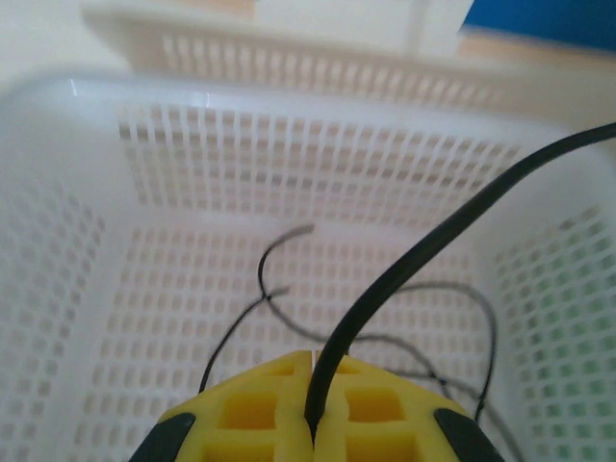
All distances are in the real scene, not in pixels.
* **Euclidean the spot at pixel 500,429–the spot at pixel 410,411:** 0.215 meters
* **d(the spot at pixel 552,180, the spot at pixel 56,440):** 0.325 meters
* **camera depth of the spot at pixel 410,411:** 0.064 meters
